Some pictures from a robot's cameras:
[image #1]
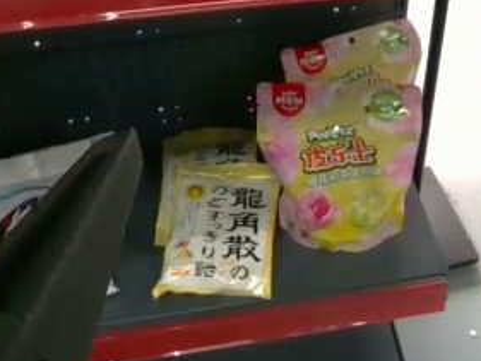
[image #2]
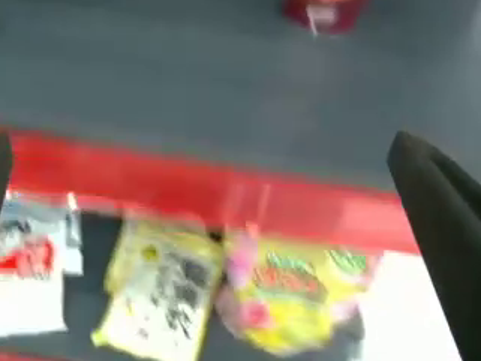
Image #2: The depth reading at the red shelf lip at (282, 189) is 29.2 cm.
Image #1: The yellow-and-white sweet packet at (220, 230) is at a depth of 67.3 cm.
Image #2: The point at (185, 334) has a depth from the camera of 63.2 cm.
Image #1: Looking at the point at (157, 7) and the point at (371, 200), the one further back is the point at (371, 200).
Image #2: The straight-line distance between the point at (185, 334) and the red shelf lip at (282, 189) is 40.0 cm.
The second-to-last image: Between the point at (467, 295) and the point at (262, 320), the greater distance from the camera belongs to the point at (467, 295).
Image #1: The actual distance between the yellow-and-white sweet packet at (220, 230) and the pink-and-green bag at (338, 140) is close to 18.4 cm.
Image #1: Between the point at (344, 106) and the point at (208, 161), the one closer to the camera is the point at (344, 106).
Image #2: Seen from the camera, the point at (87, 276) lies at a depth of 66.7 cm.
